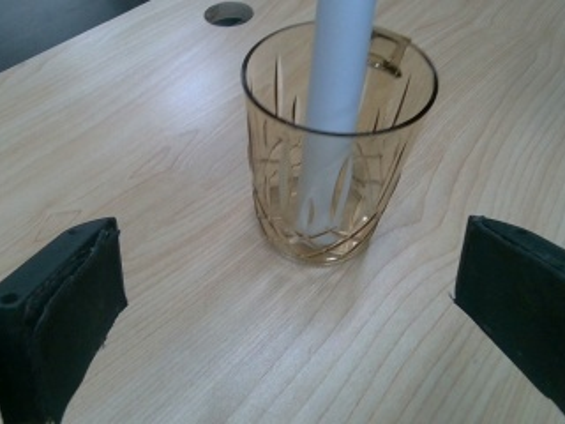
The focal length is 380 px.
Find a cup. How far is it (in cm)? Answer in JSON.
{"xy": [399, 94], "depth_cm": 17.5}
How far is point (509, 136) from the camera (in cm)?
26.6
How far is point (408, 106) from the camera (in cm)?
16.7
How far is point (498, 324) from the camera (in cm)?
8.2
